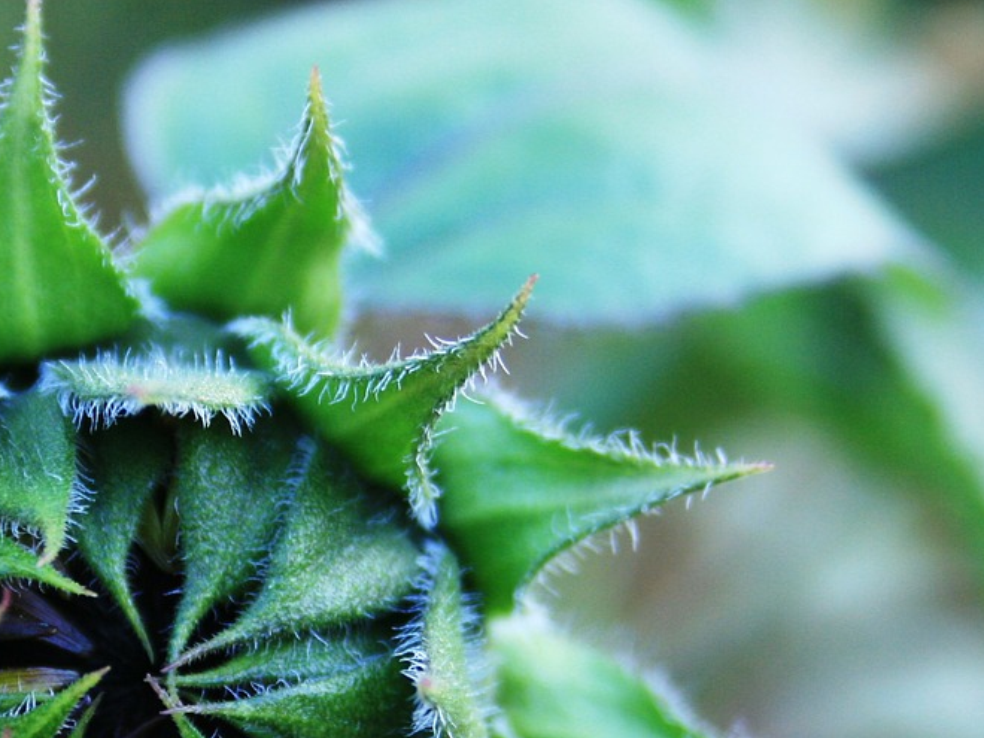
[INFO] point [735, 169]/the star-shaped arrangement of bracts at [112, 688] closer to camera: star-shaped arrangement of bracts at [112, 688]
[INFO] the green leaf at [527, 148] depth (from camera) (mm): 206
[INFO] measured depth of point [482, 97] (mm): 212
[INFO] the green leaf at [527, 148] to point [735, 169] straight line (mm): 17
